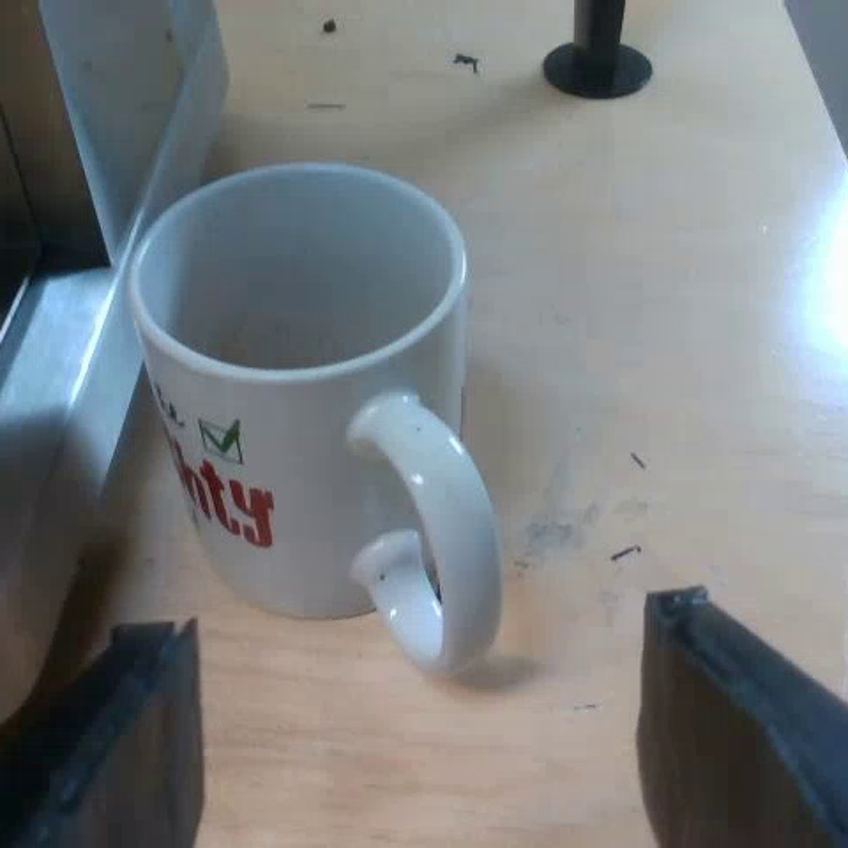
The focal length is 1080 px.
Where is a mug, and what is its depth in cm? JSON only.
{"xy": [287, 416], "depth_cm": 24.3}
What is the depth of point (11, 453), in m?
0.28
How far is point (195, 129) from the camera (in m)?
0.41
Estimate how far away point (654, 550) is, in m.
0.32
